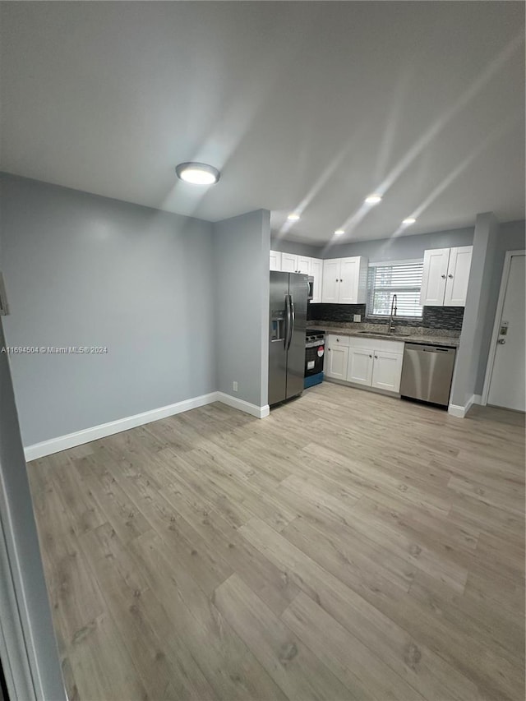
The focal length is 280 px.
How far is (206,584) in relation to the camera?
1.47 m

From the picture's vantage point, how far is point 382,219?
339cm

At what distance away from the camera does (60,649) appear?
1193 millimetres

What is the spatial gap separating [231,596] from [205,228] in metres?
3.61

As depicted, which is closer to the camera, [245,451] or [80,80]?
[80,80]

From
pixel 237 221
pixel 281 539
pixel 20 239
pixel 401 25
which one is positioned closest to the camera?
pixel 401 25

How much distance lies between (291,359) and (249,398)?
0.80 meters

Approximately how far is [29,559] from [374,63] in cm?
206

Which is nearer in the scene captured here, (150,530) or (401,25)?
(401,25)

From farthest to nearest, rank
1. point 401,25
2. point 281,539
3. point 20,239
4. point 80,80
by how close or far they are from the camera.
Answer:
point 20,239 > point 281,539 > point 80,80 > point 401,25

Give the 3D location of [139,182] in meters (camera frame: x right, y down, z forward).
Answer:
(-1.05, -1.43, 2.34)

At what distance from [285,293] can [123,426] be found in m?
2.48

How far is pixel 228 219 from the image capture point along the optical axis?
3439 millimetres

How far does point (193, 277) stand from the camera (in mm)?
3506

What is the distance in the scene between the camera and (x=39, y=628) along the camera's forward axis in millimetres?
731

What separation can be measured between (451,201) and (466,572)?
309 cm

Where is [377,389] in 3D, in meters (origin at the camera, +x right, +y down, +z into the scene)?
(1.82, 0.63, 4.38)

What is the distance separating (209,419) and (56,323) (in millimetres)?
1877

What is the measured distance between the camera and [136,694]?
1063 mm

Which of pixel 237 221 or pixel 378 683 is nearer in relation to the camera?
pixel 378 683

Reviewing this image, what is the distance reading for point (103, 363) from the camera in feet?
9.39

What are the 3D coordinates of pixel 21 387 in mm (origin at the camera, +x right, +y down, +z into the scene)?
(-2107, 323, 2408)

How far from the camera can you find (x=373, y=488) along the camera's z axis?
2.22 metres
